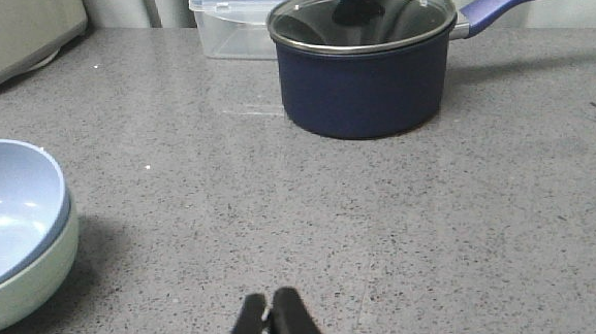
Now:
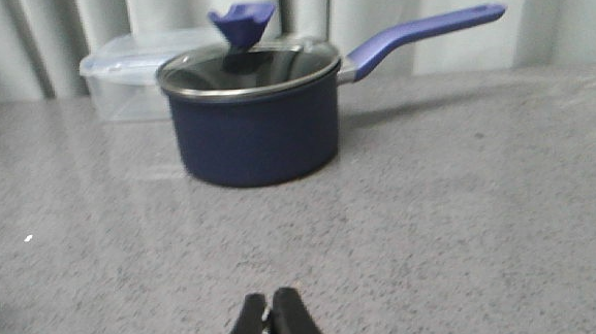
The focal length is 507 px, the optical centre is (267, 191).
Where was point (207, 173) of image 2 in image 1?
[308, 123]
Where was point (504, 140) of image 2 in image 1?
out of view
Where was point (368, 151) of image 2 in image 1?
[475, 107]
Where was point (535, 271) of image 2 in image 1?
out of view
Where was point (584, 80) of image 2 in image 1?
out of view
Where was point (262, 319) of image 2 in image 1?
on the gripper
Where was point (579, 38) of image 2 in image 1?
out of view
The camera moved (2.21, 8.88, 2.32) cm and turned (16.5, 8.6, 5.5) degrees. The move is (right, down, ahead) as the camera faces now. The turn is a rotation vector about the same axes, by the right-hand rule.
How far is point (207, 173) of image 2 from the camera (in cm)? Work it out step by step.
Match in image 1: (308, 123)
Lens distortion: small
With the camera's turn undone = (308, 123) rotated by (-16.5, -8.6, -5.5) degrees = (232, 270)
Shift in y = 270 − 173 = 97 px
Pixels from centre = 270 − 191 = 79 px
Depth = (focal length × move down − pixels from centre × move ahead) / shift = (507 × 8.88 − 79 × 2.32) / 97 = (4502.16 − 183.28) / 97 = 4318.88 / 97 = 44.5 cm
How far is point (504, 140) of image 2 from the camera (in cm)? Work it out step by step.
Match in image 1: out of view, so can't triangulate
Estimated depth ≈ 46.2 cm
